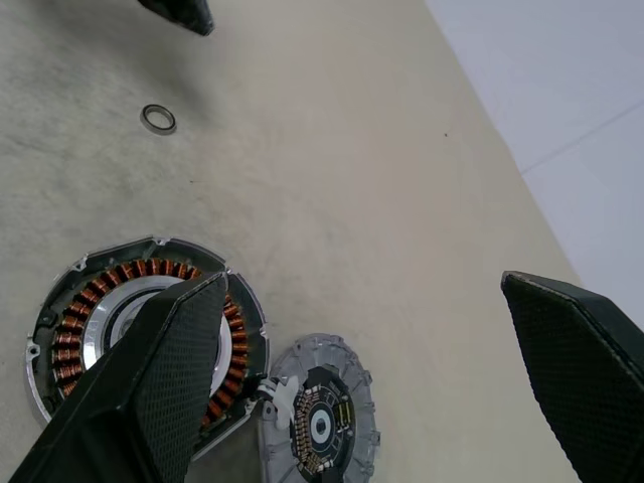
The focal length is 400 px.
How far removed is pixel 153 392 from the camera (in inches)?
2.45

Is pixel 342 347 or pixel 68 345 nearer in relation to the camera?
pixel 68 345

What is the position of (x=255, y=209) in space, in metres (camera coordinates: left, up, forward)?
(0.039, 0.020, 0.251)

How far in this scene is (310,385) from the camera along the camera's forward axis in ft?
0.632

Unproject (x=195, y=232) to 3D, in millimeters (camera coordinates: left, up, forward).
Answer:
(65, 5, 211)

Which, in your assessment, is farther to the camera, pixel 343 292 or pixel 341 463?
pixel 343 292

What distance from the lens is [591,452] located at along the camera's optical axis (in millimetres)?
69

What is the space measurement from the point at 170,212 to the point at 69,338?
8.2 cm

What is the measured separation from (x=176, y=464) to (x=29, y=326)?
0.106 m

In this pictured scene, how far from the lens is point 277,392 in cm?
17.4

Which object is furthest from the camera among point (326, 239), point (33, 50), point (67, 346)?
point (326, 239)

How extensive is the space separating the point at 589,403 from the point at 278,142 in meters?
0.259

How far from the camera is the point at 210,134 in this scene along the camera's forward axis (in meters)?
0.254

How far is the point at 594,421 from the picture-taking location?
67mm

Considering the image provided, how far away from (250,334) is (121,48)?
0.188 m

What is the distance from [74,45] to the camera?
21.6 centimetres

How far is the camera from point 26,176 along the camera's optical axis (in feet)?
0.557
